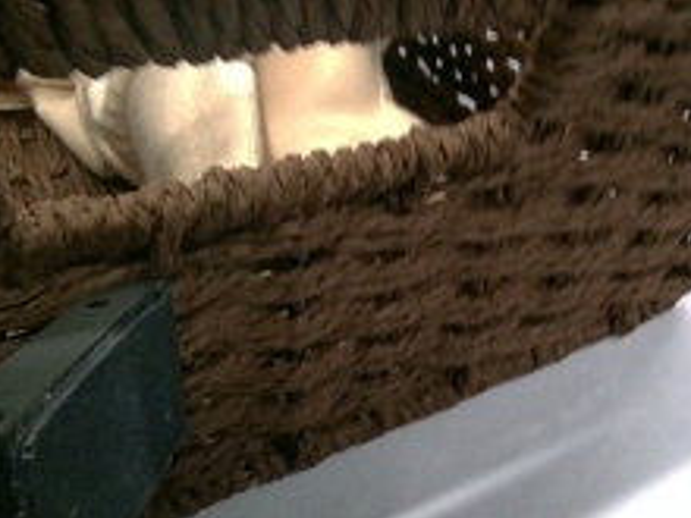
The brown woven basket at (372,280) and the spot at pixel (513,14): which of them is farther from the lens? The brown woven basket at (372,280) is the farther one.
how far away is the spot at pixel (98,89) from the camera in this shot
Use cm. Looks like 17 centimetres.
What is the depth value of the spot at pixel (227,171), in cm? About 10 centimetres.
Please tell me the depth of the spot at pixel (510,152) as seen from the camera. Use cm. It's roughly 12 centimetres from the lens.
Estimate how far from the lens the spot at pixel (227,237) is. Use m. About 0.11 metres from the camera.
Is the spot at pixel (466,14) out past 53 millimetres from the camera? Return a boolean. True
